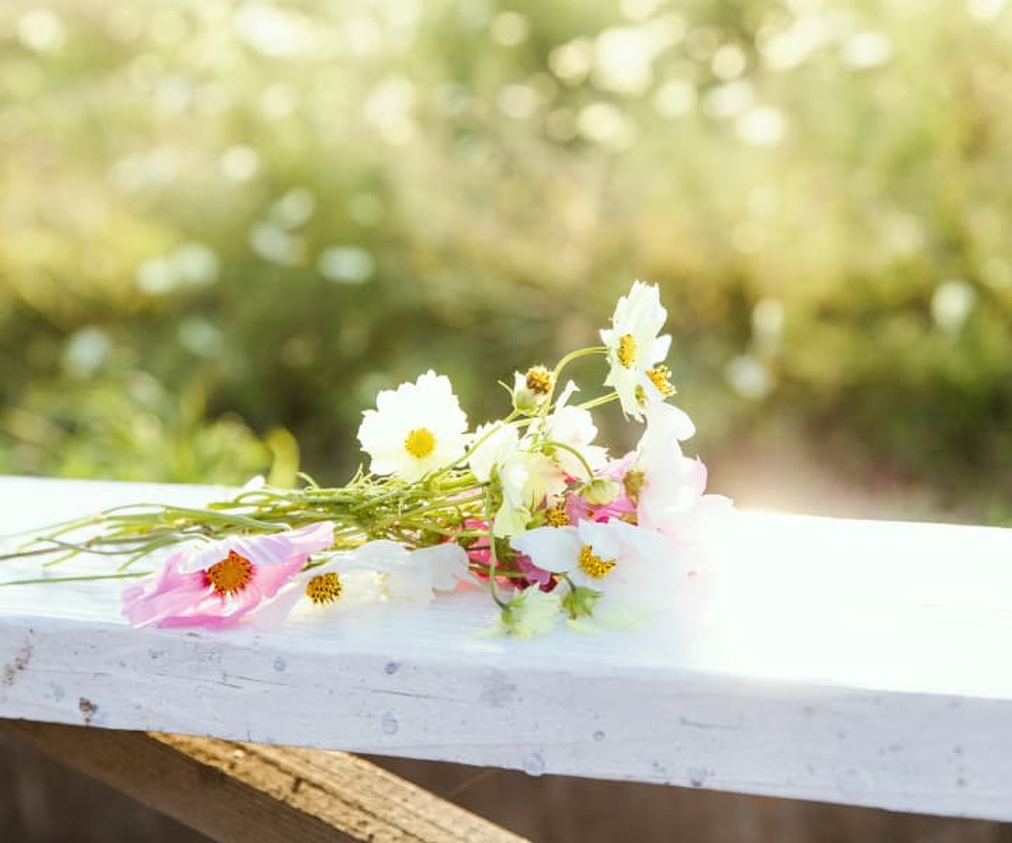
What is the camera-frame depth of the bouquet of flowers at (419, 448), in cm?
94.5
